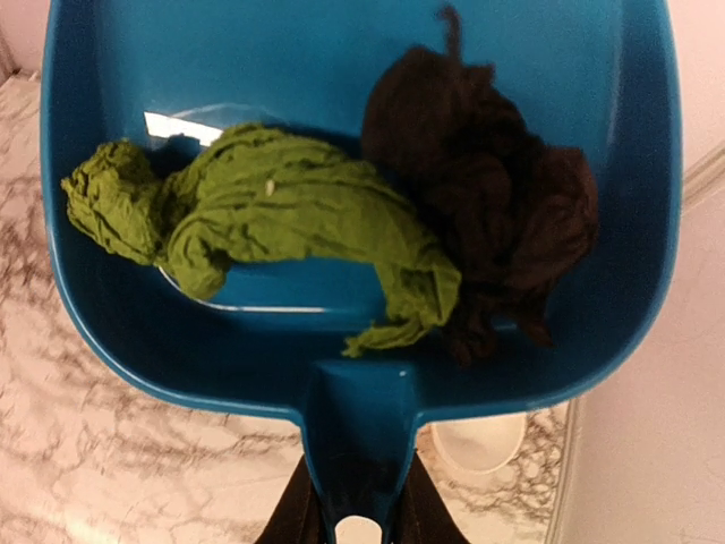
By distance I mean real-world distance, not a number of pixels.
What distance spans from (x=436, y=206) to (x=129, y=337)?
0.067 metres

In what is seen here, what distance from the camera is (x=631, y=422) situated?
16.32 inches

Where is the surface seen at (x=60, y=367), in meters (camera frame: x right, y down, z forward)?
(-0.340, 0.114, 0.356)

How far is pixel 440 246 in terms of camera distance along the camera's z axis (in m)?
0.078

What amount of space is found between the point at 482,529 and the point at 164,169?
0.496m

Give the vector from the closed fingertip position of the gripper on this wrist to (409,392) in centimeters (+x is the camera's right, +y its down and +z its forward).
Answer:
(0.9, -3.0, -2.7)

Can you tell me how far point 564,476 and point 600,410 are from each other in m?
0.121

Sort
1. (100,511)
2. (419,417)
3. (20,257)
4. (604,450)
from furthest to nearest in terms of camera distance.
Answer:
1. (604,450)
2. (20,257)
3. (100,511)
4. (419,417)

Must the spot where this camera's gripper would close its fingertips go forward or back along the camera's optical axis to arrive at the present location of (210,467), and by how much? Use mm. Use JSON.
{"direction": "forward", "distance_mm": 265}

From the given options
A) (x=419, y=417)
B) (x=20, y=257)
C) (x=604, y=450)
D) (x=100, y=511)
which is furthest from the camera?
(x=604, y=450)

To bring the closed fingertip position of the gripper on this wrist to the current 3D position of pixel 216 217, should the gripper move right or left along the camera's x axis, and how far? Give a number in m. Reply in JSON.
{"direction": "left", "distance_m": 0.029}

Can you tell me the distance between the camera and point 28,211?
416mm

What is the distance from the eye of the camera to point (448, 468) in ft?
1.341

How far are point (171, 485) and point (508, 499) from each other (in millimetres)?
396

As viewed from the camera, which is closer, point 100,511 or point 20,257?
point 100,511

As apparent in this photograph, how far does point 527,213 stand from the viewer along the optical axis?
3.01 inches

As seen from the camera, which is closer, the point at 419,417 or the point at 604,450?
the point at 419,417

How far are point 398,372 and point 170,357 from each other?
4.4 cm

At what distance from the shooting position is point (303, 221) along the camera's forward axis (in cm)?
7.6

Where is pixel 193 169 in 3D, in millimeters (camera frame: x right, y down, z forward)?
(-34, -21, 77)

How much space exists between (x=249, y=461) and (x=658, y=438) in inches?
19.49

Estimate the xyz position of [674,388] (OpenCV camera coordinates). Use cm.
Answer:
(40.7, 15.1, 36.3)

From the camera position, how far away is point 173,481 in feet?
1.124

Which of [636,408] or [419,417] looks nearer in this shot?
[419,417]

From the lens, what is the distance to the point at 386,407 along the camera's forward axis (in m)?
0.069

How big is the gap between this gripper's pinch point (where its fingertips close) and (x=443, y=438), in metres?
0.351

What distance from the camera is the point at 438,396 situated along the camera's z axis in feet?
0.210
